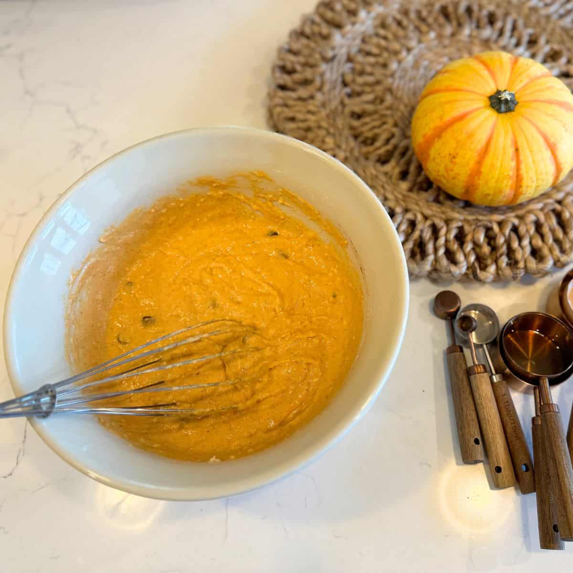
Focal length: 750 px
Prompt: Next: overall length of the wooden measuring cup handle near (544,493).
(A) 0.370 m
(B) 0.046 m
(C) 0.093 m
(D) 0.185 m
Response: C

Prompt: Would the white ceramic bowl near (144,187) go between two walls 0.11 m apart?
(A) No
(B) Yes
Response: A

Prompt: Give an estimate of the overall length of the copper measuring spoon near (501,395).
(A) 0.397 m
(B) 0.241 m
(C) 0.653 m
(D) 0.146 m
Response: D

Prompt: How wide should I open the fingers to get around the metal measuring spoon bowl near (482,324)?
(A) 0.020 m
(B) 0.035 m
(C) 0.011 m
Response: B

Prompt: What's the depth of the metal measuring spoon bowl near (482,324) in this frame?
(A) 0.151 m
(B) 0.300 m
(C) 0.593 m
Response: C

